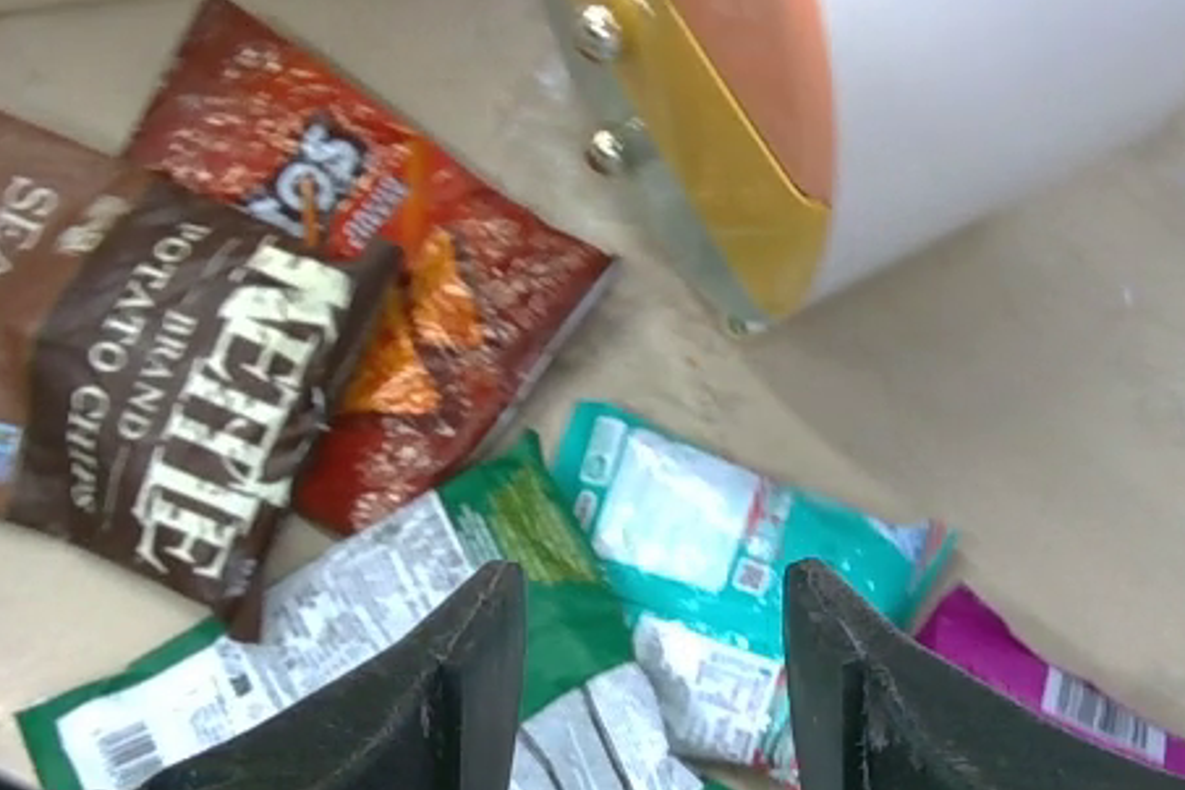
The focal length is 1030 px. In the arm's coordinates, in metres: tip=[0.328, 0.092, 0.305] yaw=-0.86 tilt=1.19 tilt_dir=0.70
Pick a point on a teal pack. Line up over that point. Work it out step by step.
Teal pack: pixel (699, 534)
Spot straight below the gripper: (645, 700)
Offset right in the image ≈ 0.022 m
Offset up in the image ≈ 0.068 m
Image right, in the arm's axes = (cos(yaw), sin(yaw)) = (cos(-0.86), sin(-0.86)) = (0.652, -0.758)
Image up, in the arm's axes = (-sin(yaw), cos(yaw)) = (0.758, 0.652)
Move = offset right × image right + offset up × image up = 0.022 × (0.652, -0.758) + 0.068 × (0.758, 0.652) = (0.066, 0.028) m
Target = tip + move = (0.328, 0.092) + (0.066, 0.028) = (0.394, 0.120) m
Length of the move = √(0.066² + 0.028²) = 0.072 m
Lined up before moving (within 0.02 m)? 0.072 ≥ 0.02, so no
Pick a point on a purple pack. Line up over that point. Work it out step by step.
Purple pack: pixel (966, 631)
Spot straight below the gripper: (645, 700)
Offset right in the image ≈ 0.124 m
Offset up in the image ≈ 0.026 m
Image right, in the arm's axes = (cos(yaw), sin(yaw)) = (cos(-0.86), sin(-0.86)) = (0.652, -0.758)
Image up, in the arm's axes = (-sin(yaw), cos(yaw)) = (0.758, 0.652)
Move = offset right × image right + offset up × image up = 0.124 × (0.652, -0.758) + 0.026 × (0.758, 0.652) = (0.101, -0.077) m
Target = tip + move = (0.328, 0.092) + (0.101, -0.077) = (0.429, 0.015) m
Length of the move = √(0.101² + (-0.077)²) = 0.127 m
Lined up before moving (within 0.02 m)? 0.127 ≥ 0.02, so no
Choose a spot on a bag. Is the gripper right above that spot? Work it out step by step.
Bag: pixel (58, 338)
Spot straight below the gripper: (645, 700)
Offset right in the image ≈ -0.238 m
Offset up in the image ≈ 0.145 m
Image right, in the arm's axes = (cos(yaw), sin(yaw)) = (cos(-0.86), sin(-0.86)) = (0.652, -0.758)
Image up, in the arm's axes = (-sin(yaw), cos(yaw)) = (0.758, 0.652)
Move = offset right × image right + offset up × image up = -0.238 × (0.652, -0.758) + 0.145 × (0.758, 0.652) = (-0.045, 0.275) m
Target = tip + move = (0.328, 0.092) + (-0.045, 0.275) = (0.283, 0.367) m
Length of the move = √((-0.045)² + 0.275²) = 0.279 m
Lined up (within 0.02 m)? 0.279 ≥ 0.02, so no
